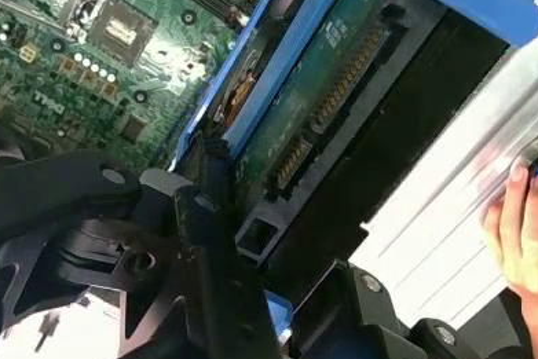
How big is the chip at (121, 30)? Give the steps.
Actual size ≈ 4.1 cm
Opposite edges: (98, 15), (145, 46)
Size in the image = √((145 − 98)² + (46 − 15)²) = 56 px
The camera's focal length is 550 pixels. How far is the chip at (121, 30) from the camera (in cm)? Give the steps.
Depth = focal length × actual size / size in the image = 550 × 4.1 / 56 = 40.3 cm
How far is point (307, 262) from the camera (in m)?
0.126
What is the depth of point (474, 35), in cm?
9.9
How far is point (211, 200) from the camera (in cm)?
11.8
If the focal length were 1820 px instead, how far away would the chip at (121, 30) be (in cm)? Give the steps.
Depth = focal length × actual size / size in the image = 1820 × 4.1 / 56 = 133.2 cm
